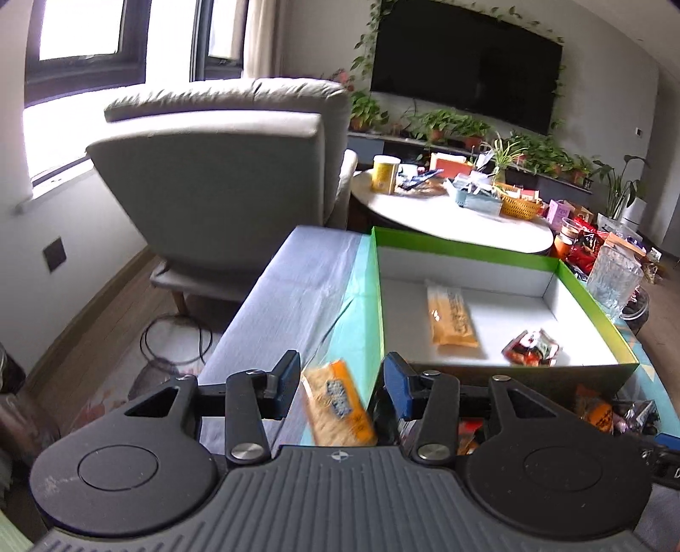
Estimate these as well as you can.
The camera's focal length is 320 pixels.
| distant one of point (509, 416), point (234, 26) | point (234, 26) |
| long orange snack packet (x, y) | (451, 316) |
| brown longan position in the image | No brown longan in this image |
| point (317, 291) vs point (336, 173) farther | point (336, 173) |
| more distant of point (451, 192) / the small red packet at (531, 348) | point (451, 192) |
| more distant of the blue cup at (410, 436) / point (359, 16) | Blue cup not found |
